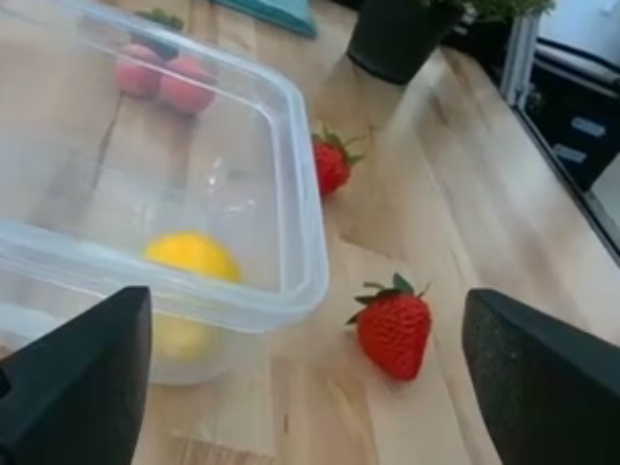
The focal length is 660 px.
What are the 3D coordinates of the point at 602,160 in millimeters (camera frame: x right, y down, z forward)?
(367, -93, 866)

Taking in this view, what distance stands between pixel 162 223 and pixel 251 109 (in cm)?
7.2

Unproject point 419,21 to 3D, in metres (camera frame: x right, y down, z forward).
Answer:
(0.088, -0.174, 0.546)

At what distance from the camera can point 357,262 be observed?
36.3cm

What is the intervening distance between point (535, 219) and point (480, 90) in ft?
0.743

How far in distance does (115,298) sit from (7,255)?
0.103 m

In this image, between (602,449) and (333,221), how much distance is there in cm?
30.8

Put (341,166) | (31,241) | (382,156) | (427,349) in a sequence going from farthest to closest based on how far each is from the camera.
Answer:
(382,156) → (341,166) → (427,349) → (31,241)

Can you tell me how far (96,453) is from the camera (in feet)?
0.256

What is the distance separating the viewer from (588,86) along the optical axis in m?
0.805

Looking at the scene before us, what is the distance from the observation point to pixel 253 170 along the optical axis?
0.307 m

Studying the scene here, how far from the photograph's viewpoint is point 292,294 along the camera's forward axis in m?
0.205

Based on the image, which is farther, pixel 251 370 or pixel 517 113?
pixel 517 113

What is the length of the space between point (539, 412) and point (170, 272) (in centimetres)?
13.2

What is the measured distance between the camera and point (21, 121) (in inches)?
12.54

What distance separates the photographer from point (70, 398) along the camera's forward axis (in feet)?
0.226

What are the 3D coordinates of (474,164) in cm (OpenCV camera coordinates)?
(12.8, -5.5, 53.4)

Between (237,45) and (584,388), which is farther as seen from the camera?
(237,45)

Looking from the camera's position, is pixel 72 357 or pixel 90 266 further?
pixel 90 266

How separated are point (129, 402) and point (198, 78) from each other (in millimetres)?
257

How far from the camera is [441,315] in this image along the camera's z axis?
0.358 meters

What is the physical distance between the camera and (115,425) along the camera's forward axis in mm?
85

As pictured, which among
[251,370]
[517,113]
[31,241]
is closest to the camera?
[31,241]
